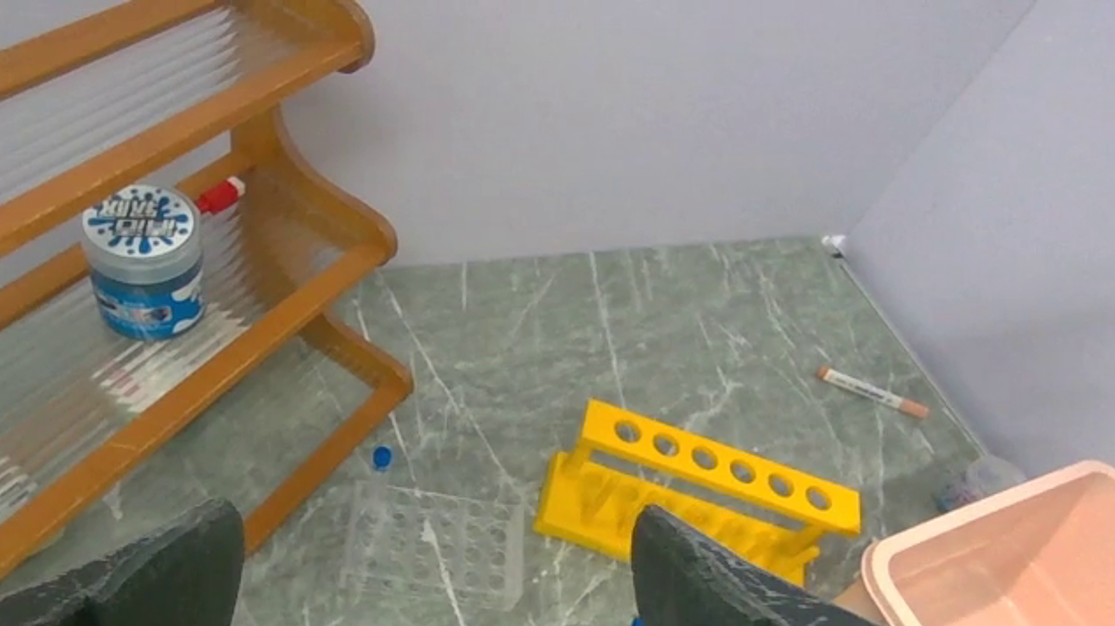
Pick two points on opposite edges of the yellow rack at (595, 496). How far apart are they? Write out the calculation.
True size ≈ 22.4 cm
Edges: (551, 460), (816, 548)
Size in the image = √((816 - 551)² + (548 - 460)²) = 279 px
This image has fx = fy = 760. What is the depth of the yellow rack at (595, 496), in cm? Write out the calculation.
Distance = focal length · true size / size in the image = 760 · 22.4 / 279 = 61.0 cm
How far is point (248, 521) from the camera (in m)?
0.552
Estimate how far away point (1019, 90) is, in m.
0.756
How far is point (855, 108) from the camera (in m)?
0.778
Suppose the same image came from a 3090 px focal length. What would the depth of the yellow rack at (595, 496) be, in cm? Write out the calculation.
Distance = focal length · true size / size in the image = 3090 · 22.4 / 279 = 248.1 cm
